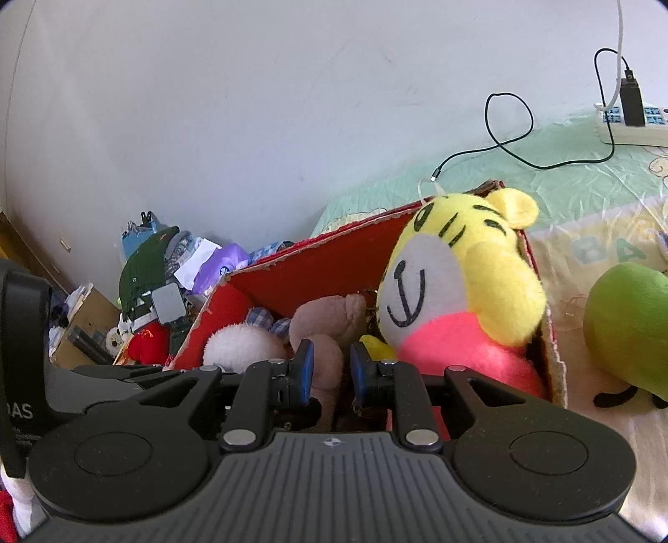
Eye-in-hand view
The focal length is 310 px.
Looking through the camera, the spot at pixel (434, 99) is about 19.1 in away.
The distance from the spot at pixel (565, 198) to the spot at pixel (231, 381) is 16.0 in.
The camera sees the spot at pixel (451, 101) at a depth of 18.8 in.
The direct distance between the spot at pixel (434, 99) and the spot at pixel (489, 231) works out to 18.6 in.
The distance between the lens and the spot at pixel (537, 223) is 12.2 in.
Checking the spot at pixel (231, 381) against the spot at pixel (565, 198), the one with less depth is the spot at pixel (231, 381).
